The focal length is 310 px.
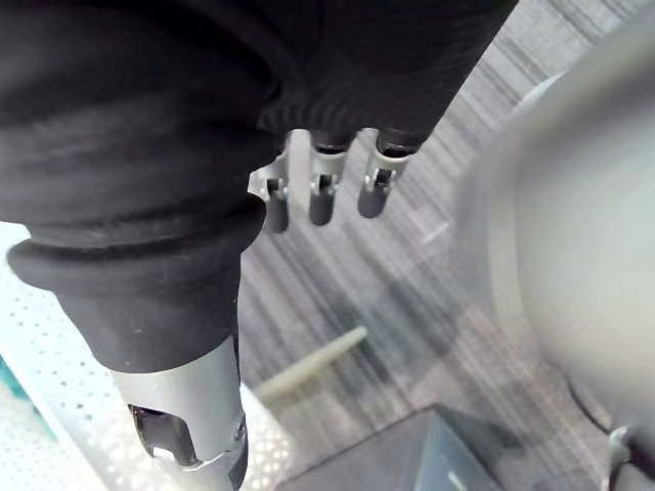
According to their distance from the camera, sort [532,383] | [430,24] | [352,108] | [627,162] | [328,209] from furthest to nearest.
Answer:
[532,383]
[328,209]
[627,162]
[352,108]
[430,24]

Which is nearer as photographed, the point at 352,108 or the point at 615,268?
the point at 352,108

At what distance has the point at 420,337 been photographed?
667 millimetres

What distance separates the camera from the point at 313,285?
2.403ft

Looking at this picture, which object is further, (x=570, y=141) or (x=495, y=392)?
(x=495, y=392)

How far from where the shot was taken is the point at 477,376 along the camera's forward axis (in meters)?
0.626

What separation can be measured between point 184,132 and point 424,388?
721 millimetres

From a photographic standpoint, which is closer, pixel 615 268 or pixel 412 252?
pixel 615 268

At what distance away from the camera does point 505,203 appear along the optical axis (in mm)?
152

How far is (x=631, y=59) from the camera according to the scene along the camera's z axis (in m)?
0.121

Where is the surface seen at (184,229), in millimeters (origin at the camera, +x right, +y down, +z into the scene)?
(-24, -5, 55)

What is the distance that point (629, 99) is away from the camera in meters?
0.116

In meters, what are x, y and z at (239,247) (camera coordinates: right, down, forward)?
(-0.016, -0.002, 0.062)

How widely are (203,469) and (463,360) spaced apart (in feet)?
2.177

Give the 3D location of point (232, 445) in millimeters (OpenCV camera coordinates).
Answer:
(-25, 55, 89)

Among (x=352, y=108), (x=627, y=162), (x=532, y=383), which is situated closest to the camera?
(x=352, y=108)

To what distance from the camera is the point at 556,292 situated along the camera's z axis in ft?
0.435

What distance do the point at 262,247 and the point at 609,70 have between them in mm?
691

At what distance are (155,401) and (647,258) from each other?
188mm

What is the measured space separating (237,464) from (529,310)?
13.9 centimetres

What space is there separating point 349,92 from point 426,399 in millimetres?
704

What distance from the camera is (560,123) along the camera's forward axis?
0.439ft

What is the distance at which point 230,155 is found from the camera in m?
0.052
